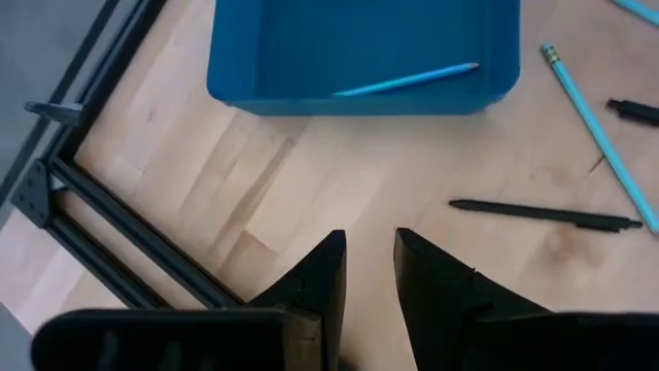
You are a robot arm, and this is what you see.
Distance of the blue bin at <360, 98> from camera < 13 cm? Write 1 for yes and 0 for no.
0
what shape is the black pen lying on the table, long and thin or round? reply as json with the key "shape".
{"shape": "long and thin"}
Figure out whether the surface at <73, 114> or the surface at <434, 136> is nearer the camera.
the surface at <434, 136>
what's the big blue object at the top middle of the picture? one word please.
bin
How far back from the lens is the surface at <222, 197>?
36 cm
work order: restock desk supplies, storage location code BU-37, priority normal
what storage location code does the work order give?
the storage location code is BU-37.
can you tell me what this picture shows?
a black gripper is over a wooden tabletop with a blue bin, some light blue pencils and black pens on it.
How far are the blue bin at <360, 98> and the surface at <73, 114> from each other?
34 cm
